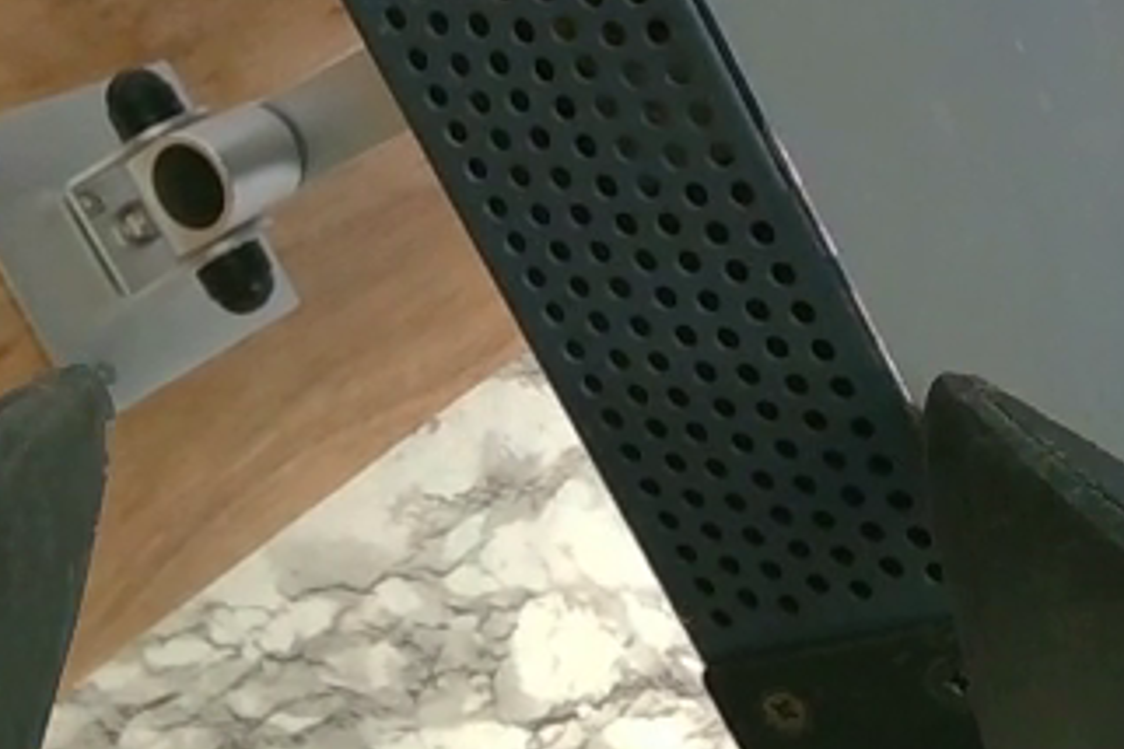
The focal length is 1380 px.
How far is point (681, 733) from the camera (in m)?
0.60
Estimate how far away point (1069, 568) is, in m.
0.11
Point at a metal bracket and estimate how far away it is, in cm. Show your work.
Position in the image: (47, 180)
Opposite edges: (43, 100), (194, 364)
Size in pixels = √((194 - 43)² + (364 - 100)²) = 304 px
Real size ≈ 9.9 cm
Depth = focal length × real size / size in pixels = 1380 × 9.9 / 304 = 44.9 cm
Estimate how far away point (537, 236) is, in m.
0.17
